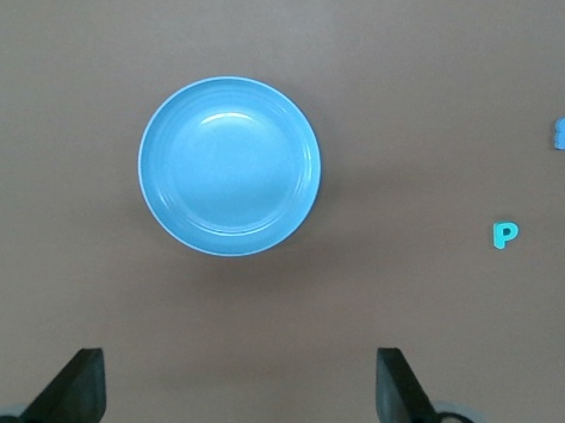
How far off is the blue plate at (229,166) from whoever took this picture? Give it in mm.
about 518 millimeters
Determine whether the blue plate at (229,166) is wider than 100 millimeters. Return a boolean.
true
